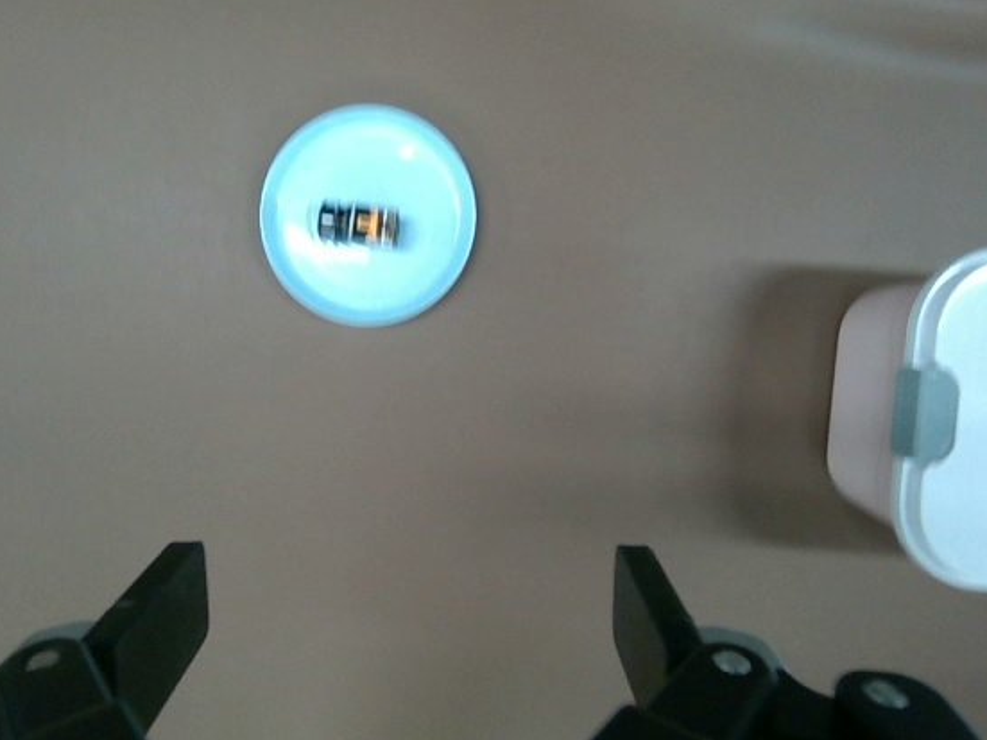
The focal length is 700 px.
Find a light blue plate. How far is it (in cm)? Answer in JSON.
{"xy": [362, 153], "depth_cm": 60.9}
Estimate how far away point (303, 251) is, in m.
0.610
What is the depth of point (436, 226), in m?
0.612
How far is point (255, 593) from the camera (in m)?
0.620
